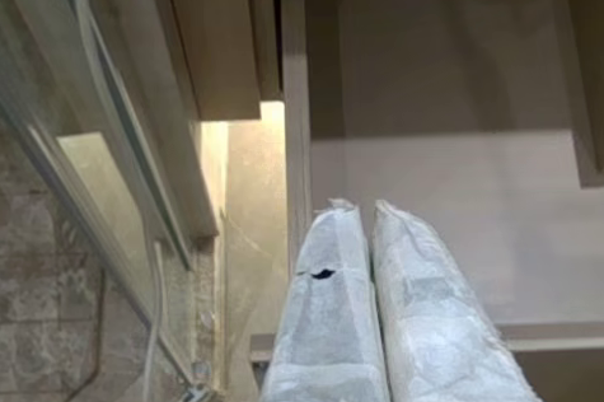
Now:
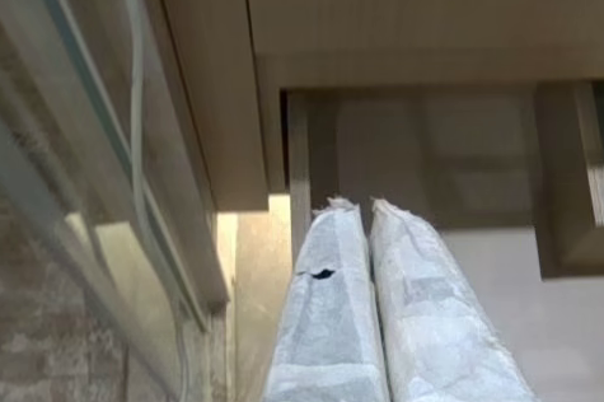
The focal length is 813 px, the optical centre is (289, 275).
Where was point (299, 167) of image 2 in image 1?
[294, 43]
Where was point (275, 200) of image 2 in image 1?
[268, 107]
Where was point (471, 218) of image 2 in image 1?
[494, 120]
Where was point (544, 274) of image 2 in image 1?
[583, 181]
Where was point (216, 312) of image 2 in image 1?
[203, 247]
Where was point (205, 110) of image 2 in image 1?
out of view
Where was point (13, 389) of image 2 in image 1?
out of view
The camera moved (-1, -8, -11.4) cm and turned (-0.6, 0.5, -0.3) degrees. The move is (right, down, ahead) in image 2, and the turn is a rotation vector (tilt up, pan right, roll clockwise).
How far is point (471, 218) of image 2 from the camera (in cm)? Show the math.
Same point in image 1: (494, 120)
Lens distortion: small
Corrected for the turn = (494, 120) rotated by (0.6, -0.5, 0.3) degrees = (488, 113)
Parallax in y = 113 - 218 = -105 px
Pixels from centre = 113 - 275 = -162 px
Depth = (focal length × move down - pixels from centre × move ahead) / parallax = (813 × (-8) - (-162) × (-11.4)) / (-105) = (-6504 - 1846.8) / (-105) = -8350.8 / (-105) = 79.5 cm
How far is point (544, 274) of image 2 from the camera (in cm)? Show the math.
Same point in image 1: (583, 181)
Lens distortion: small
Corrected for the turn = (583, 181) rotated by (0.6, -0.5, 0.3) degrees = (576, 174)
Parallax in y = 174 - 274 = -100 px
Pixels from centre = 174 - 275 = -101 px
Depth = (focal length × move down - pixels from centre × move ahead) / parallax = (813 × (-8) - (-101) × (-11.4)) / (-100) = (-6504 - 1151.4) / (-100) = -7655.4 / (-100) = 76.6 cm
